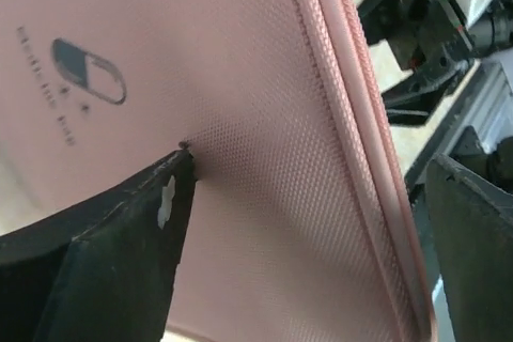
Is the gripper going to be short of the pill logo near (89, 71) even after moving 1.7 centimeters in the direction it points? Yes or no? yes
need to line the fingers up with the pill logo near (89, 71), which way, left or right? left
